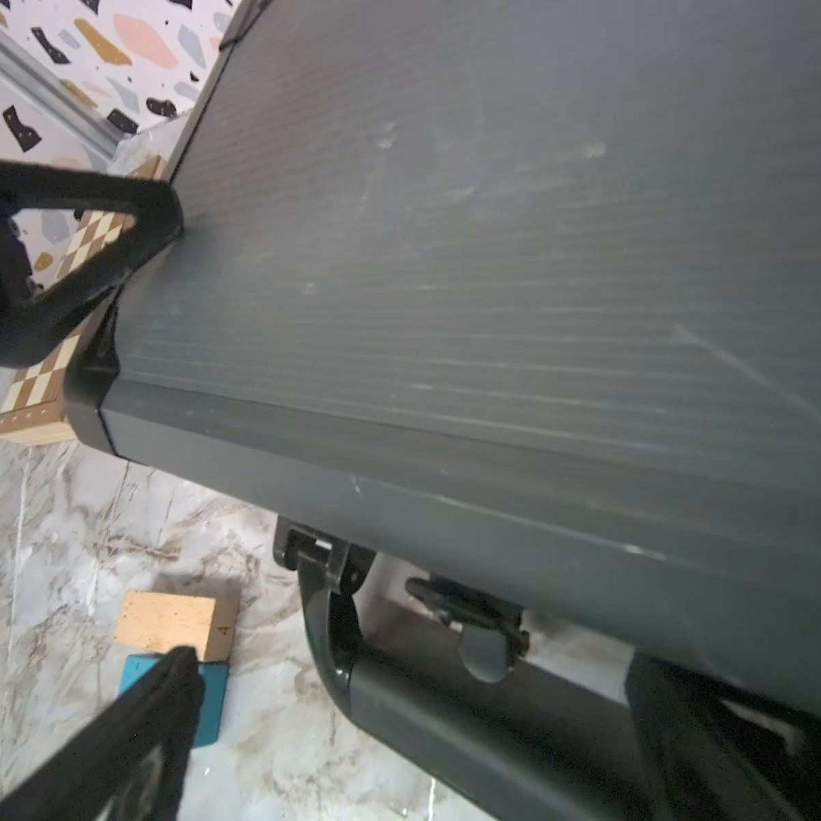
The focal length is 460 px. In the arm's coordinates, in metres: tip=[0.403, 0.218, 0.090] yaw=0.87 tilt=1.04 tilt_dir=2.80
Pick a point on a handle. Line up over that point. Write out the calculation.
Handle: pixel (410, 702)
Spot straight below the gripper: (506, 669)
Gap right in the image ≈ -0.036 m
Gap up in the image ≈ -0.009 m
Image right, in the arm's axes = (cos(yaw), sin(yaw)) = (cos(0.87), sin(0.87)) = (0.645, 0.764)
Image up, in the arm's axes = (-sin(yaw), cos(yaw)) = (-0.764, 0.645)
Move = gap right × image right + gap up × image up = -0.036 × (0.645, 0.764) + (-0.009) × (-0.764, 0.645) = (-0.016, -0.033) m
New position = tip + move = (0.403, 0.218) + (-0.016, -0.033) = (0.387, 0.185) m
Length of the move = √((-0.016)² + (-0.033)²) = 0.037 m
Already lined up (within 0.02 m)? 0.037 ≥ 0.02, so no
